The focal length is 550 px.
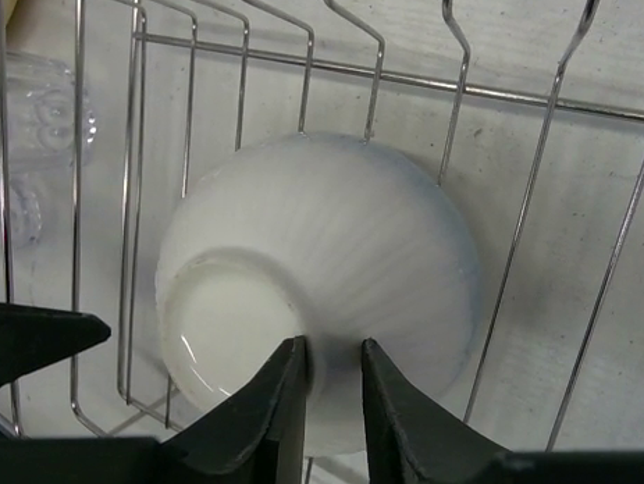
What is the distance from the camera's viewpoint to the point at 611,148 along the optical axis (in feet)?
0.592

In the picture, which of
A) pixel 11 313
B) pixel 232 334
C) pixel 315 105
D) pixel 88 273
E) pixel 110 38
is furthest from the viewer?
pixel 88 273

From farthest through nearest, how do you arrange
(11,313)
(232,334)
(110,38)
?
(110,38)
(11,313)
(232,334)

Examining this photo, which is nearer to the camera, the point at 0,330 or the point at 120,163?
the point at 0,330

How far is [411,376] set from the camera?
0.524 feet

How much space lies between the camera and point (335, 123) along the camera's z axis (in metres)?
0.237

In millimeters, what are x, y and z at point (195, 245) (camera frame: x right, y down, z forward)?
(-36, 1, 157)

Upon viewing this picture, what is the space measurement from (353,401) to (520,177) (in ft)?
0.338

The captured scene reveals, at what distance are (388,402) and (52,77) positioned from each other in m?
0.322

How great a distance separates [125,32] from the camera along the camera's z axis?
0.982 ft

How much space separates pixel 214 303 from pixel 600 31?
0.493 feet

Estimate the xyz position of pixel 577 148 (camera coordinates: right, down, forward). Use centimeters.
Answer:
(8.8, -3.2, 18.6)

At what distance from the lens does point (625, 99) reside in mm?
176

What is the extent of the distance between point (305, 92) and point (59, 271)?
23.0 centimetres

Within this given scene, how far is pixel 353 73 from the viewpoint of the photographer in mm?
228

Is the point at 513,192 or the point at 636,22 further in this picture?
the point at 513,192

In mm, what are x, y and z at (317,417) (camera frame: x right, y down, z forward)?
(-1, 50, 154)

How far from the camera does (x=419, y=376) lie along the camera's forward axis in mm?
161

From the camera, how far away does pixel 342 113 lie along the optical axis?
23.5 centimetres

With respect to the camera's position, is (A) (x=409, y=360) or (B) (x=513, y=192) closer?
(A) (x=409, y=360)

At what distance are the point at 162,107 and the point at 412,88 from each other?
0.467 ft

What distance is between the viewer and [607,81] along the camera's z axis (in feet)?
0.586

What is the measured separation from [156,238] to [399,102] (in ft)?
0.535
